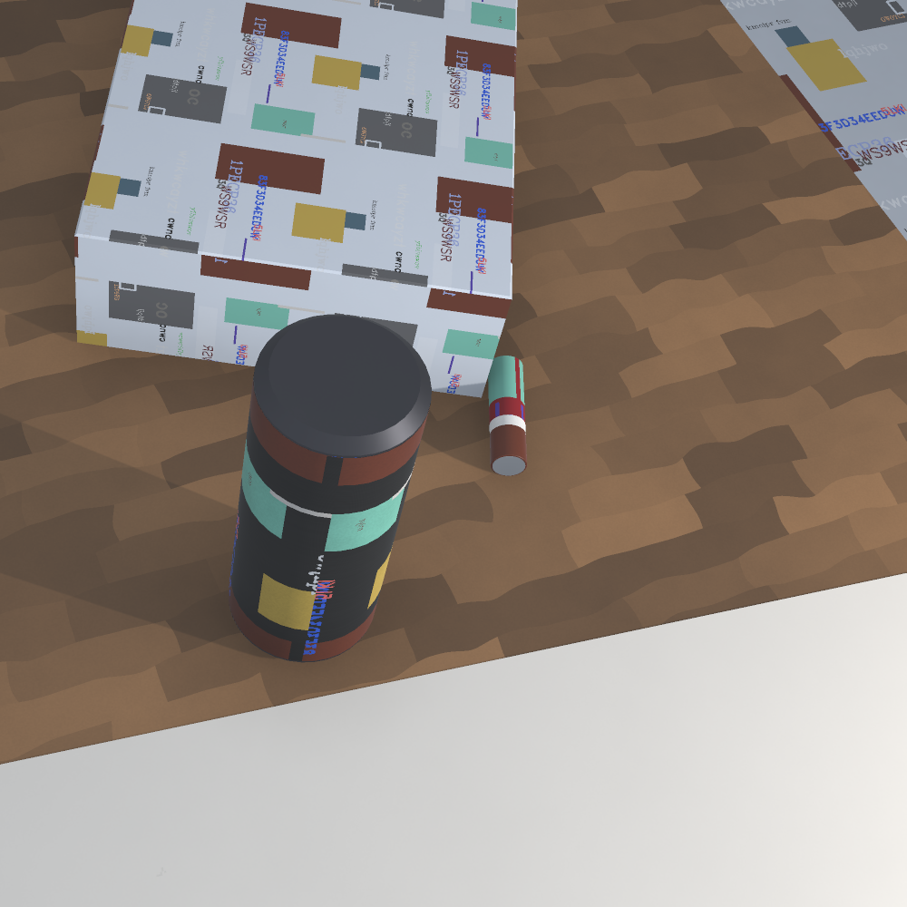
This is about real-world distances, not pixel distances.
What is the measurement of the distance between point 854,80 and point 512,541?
5.133ft

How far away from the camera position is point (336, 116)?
24.90 inches

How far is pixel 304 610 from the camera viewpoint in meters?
0.53

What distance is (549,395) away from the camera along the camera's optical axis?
64.9 centimetres

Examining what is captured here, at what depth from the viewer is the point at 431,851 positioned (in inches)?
20.72

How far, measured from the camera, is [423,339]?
0.61m

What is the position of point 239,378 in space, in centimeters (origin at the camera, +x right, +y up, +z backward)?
(-8.5, 3.0, -62.7)

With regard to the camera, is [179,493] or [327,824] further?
[179,493]

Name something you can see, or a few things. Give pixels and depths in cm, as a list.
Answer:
- battery [507, 416]: 62.1 cm

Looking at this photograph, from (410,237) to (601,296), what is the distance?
0.12 meters

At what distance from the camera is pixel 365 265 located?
0.59 m

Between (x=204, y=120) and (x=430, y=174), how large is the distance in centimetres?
9.1

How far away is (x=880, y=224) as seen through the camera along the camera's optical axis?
74.5cm

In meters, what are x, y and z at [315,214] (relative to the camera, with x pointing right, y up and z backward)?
(-0.052, 0.090, -0.599)

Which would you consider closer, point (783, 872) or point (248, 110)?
point (783, 872)

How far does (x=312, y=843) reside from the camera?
521mm

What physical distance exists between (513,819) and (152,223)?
25.1cm

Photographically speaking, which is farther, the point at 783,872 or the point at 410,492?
the point at 410,492
